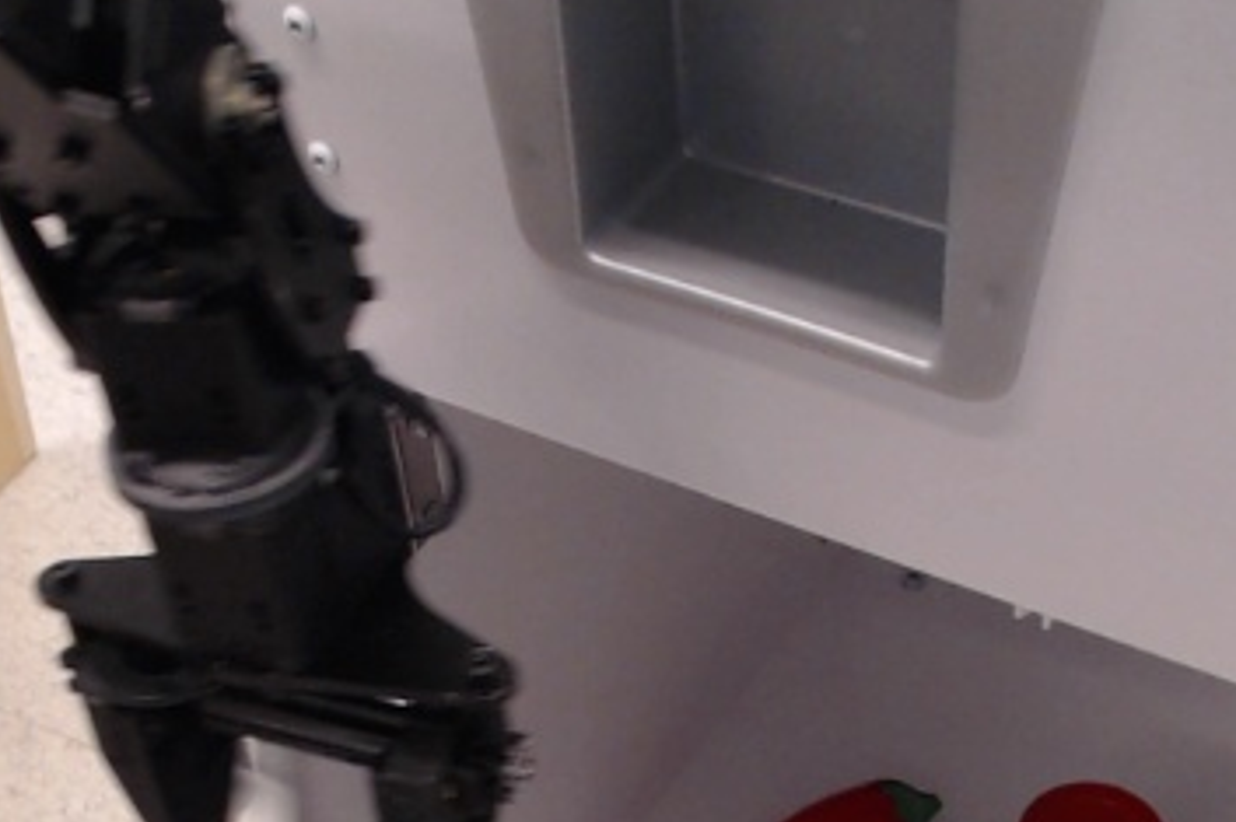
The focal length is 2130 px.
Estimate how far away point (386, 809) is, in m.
0.413
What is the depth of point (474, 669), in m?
0.399
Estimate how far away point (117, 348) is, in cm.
35.6
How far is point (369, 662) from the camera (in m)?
0.402
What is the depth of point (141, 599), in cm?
41.9
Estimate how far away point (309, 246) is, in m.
0.360
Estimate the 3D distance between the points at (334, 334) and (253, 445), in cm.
2.5
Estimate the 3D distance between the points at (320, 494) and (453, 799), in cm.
6.4
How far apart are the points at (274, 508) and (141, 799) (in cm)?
9.9
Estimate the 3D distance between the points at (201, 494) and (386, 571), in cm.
5.9
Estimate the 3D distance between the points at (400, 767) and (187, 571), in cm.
5.4
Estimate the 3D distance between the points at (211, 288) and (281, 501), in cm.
3.9
